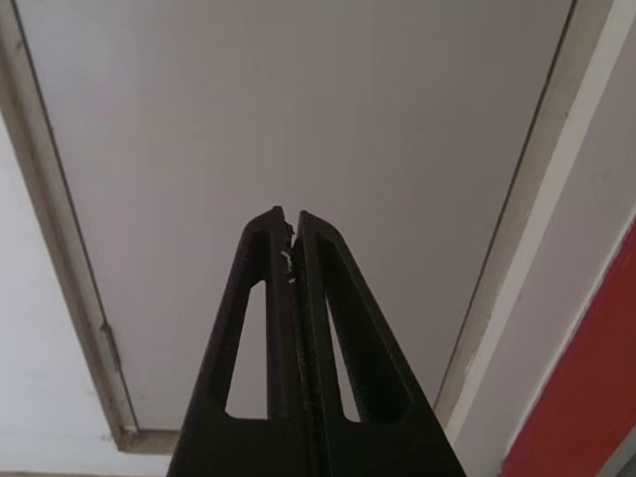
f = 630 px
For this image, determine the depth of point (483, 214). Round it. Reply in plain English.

Approximately 0.76 m.

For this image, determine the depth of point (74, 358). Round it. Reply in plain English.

Approximately 0.88 m.

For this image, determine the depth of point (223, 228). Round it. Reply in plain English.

Approximately 0.75 m.

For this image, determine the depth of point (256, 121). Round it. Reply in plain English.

Approximately 0.65 m.

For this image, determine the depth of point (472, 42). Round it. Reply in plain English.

Approximately 0.61 m.

